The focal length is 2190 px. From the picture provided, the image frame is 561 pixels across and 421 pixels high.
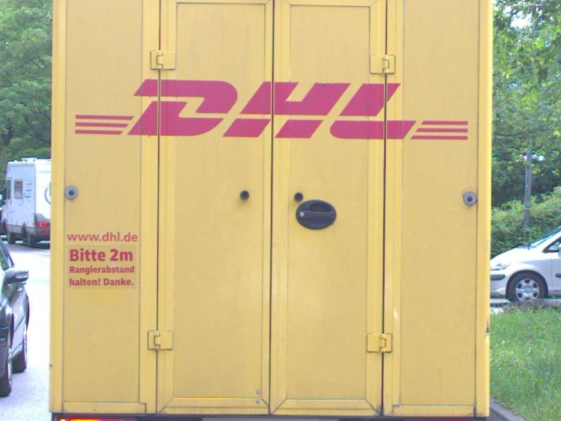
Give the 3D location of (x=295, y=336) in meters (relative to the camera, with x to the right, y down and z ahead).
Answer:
(0.07, 0.58, 10.13)

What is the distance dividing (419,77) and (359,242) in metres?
0.81

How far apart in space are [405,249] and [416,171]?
14.3 inches

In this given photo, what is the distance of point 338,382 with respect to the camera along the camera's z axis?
10.1 meters

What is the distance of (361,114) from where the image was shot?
10135 millimetres

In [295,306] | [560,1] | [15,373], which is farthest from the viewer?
[15,373]

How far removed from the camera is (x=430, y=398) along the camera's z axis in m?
10.1

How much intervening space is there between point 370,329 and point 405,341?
0.56 feet

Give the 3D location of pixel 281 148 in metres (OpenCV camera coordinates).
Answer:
(0.00, -0.28, 10.11)

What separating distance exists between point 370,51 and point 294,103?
0.43 metres

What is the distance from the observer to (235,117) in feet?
33.2

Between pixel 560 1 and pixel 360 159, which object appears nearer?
pixel 360 159

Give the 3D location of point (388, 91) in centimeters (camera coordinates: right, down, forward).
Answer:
(50, -55, 1015)

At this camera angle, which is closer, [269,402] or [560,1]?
[269,402]

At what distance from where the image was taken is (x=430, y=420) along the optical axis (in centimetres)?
1013

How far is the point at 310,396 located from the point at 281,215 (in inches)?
33.1

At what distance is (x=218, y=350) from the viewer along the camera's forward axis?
33.3 feet

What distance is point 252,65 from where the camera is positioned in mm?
10135

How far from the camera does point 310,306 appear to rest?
10.1 meters

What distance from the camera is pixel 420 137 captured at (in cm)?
1015

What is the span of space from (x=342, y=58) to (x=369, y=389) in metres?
1.53

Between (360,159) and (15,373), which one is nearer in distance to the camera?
(360,159)

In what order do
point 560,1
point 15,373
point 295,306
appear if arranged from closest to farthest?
point 295,306, point 560,1, point 15,373
